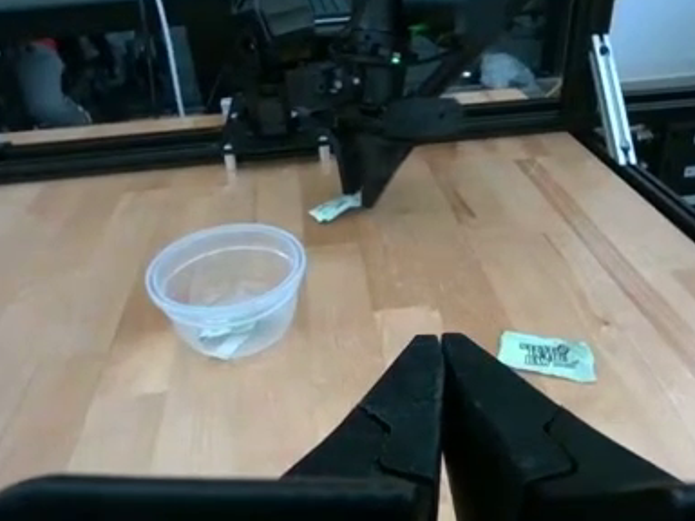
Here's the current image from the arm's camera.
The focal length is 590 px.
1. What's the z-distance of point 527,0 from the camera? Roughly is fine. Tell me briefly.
Point 527,0 lies at roughly 0.59 metres from the camera.
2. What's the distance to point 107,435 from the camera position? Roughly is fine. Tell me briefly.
Point 107,435 sits 0.35 metres from the camera.
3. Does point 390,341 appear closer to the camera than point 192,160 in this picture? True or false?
True
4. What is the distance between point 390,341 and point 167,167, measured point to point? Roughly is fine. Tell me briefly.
Point 390,341 and point 167,167 sit about 0.40 metres from each other.
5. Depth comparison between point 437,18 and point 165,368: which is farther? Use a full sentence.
In terms of distance to the camera, between point 437,18 and point 165,368 the larger belongs to point 437,18.
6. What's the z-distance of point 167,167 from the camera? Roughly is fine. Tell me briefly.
From the lens, point 167,167 is about 0.68 metres away.
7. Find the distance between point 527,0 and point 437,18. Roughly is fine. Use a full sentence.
The segment joining point 527,0 and point 437,18 has a length of 0.18 metres.
